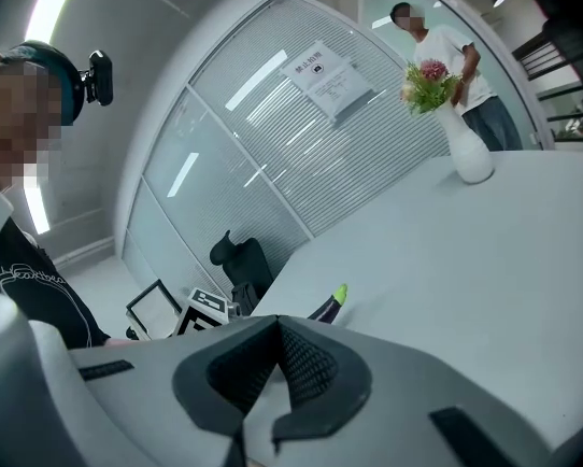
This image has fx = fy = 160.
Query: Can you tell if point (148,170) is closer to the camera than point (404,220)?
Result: no
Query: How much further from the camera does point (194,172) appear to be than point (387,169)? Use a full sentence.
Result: Along the depth axis, point (194,172) lies beyond point (387,169) by 376 mm.
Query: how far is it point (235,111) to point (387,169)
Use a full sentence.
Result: From point (235,111) to point (387,169) it is 1093 mm.
